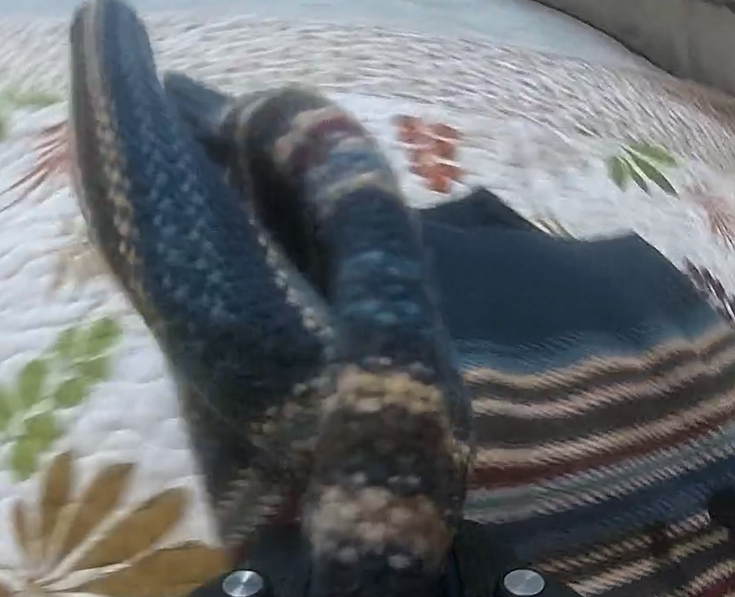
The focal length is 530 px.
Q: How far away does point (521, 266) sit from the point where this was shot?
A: 30.6 cm.
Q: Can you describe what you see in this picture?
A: A dark blue knitted item with multicolored stripes is bunched up in front of me on a white quilted cover with a leaf pattern.
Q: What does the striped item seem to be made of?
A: It seems to be made of knitted yarn or a similar soft fabric.
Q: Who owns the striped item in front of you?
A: I can't tell from the photo.
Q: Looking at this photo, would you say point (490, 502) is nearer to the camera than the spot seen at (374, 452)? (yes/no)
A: No.
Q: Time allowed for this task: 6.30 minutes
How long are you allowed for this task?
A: 6.30 minutes
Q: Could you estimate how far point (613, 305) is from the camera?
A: 30.0 cm.
